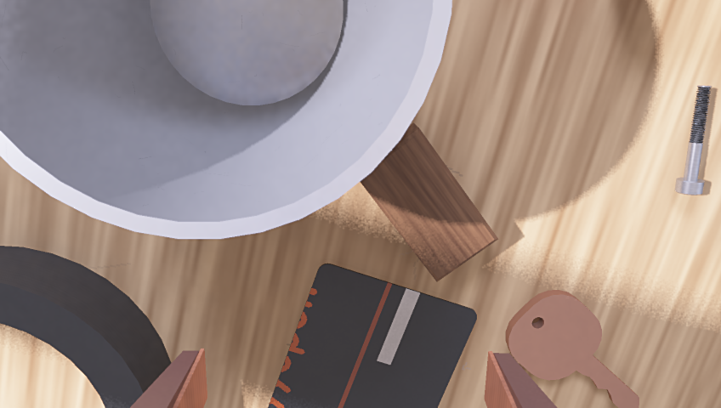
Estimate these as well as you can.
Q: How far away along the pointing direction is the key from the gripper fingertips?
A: Roughly 50 mm.
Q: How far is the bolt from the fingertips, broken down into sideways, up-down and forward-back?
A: You'd move 103 mm right, 43 mm up and 51 mm forward.
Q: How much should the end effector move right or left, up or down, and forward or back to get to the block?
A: The block is 23 mm right, 29 mm up and 40 mm forward.
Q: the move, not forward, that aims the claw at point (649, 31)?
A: Go 87 mm right and 76 mm up.
